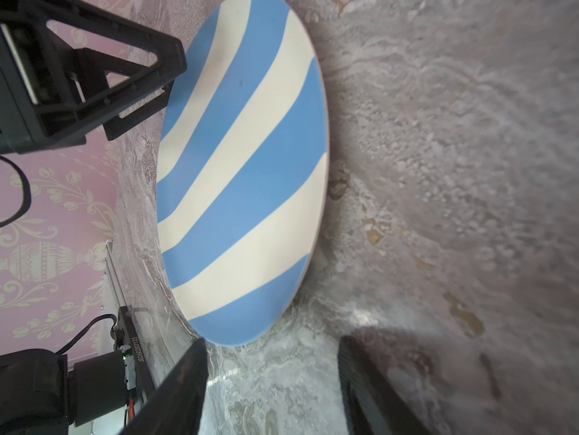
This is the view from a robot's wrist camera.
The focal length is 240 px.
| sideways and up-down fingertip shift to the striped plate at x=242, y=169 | Left: 0.6 inches, up: 1.7 inches |
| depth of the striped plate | 5.6 inches |
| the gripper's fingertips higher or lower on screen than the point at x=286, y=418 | Higher |
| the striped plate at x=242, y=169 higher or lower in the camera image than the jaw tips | Higher |
